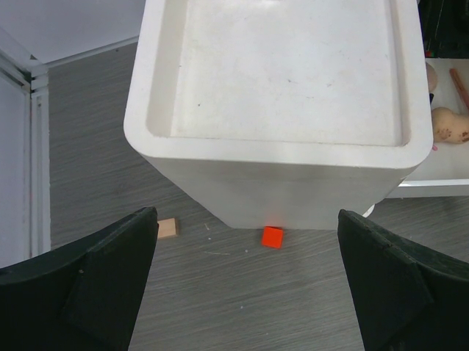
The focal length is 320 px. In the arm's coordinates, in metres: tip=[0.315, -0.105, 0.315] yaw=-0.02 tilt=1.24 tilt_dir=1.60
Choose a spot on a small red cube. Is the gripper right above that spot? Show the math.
Small red cube: pixel (272, 233)
Where the gripper would land: (278, 269)
Gap right in the image ≈ -0.005 m
Gap up in the image ≈ 0.042 m
Image right, in the arm's axes = (cos(yaw), sin(yaw)) = (cos(-0.02), sin(-0.02)) = (1.000, -0.020)
Image up, in the arm's axes = (-sin(yaw), cos(yaw)) = (0.020, 1.000)
Move = gap right * image right + gap up * image up = -0.005 * (1.000, -0.020) + 0.042 * (0.020, 1.000) = (-0.004, 0.042) m
Goal = tip + move = (0.315, -0.105) + (-0.004, 0.042) = (0.311, -0.063) m
Distance to move = sqrt((-0.004)^2 + 0.042^2) = 0.042 m
Lined up (within 0.02 m)? 0.042 >= 0.02, so no
